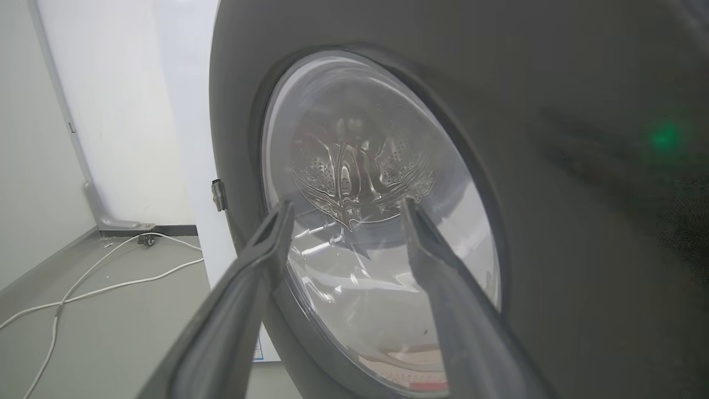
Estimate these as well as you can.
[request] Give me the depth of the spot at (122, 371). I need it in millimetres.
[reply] It's 607 mm away.
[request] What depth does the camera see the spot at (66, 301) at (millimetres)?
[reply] About 792 mm from the camera.
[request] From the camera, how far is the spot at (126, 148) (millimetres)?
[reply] About 980 mm from the camera.
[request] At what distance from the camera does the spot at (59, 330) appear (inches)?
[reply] Approximately 27.6 in.
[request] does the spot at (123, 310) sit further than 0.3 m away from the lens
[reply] Yep.
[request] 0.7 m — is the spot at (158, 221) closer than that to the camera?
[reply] Nope.
